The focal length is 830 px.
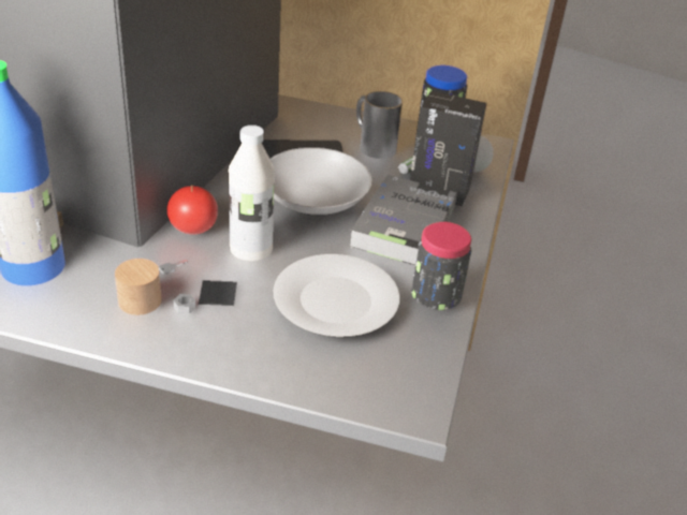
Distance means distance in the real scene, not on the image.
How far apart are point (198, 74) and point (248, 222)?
0.249m

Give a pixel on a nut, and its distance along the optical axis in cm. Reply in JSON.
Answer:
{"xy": [186, 300], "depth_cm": 115.7}

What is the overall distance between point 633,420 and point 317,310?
1.238 m

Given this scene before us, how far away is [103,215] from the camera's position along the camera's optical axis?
1.241m

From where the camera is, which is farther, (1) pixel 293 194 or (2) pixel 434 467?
(2) pixel 434 467

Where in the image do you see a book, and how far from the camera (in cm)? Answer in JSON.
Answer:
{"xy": [400, 218], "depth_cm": 130.6}

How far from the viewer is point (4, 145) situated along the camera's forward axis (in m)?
1.030

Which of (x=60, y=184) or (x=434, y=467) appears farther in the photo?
(x=434, y=467)

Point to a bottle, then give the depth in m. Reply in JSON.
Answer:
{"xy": [251, 199], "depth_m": 1.179}

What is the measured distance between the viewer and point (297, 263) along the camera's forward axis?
1224 millimetres

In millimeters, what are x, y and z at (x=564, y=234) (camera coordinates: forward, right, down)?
(2700, 714, -75)

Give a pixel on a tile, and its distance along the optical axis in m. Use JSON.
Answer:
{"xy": [218, 293], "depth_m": 1.177}

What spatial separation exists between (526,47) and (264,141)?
1.966ft

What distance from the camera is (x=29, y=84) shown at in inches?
45.34

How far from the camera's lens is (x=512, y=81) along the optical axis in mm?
1764

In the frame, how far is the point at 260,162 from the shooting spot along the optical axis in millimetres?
1160

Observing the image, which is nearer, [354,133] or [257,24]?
[257,24]

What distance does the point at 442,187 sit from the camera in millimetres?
1392

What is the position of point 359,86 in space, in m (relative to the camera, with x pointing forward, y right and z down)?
(1.865, 0.035, -0.383)

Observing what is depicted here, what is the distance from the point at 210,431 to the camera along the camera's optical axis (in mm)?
1957

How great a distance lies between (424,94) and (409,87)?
1.192 feet
